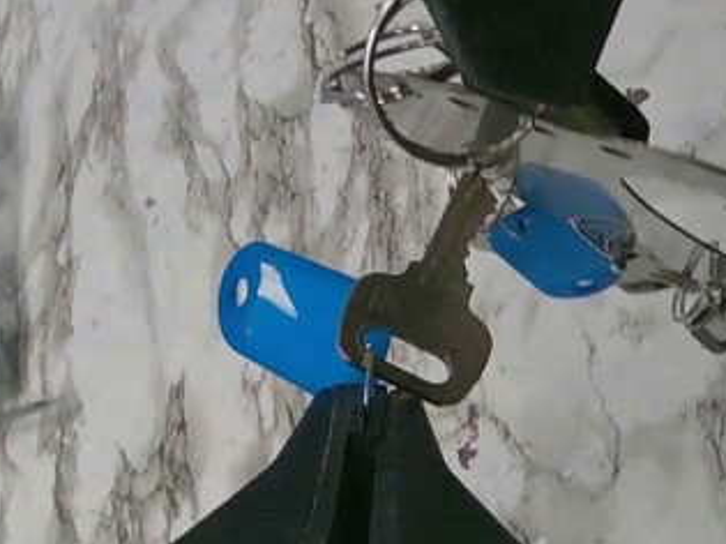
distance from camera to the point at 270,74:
47 cm
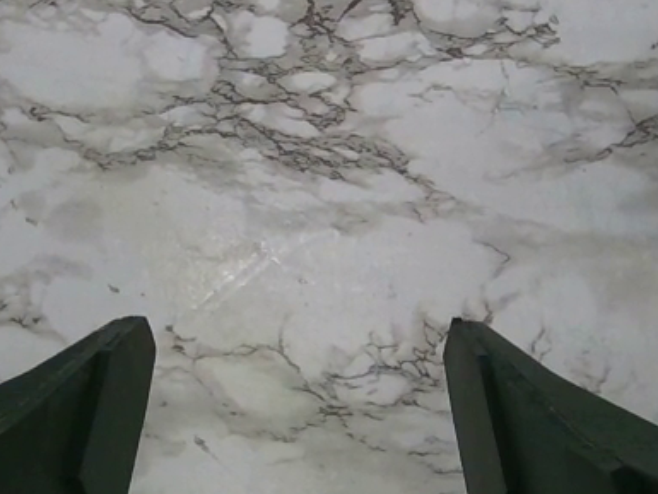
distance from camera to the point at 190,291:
31 cm
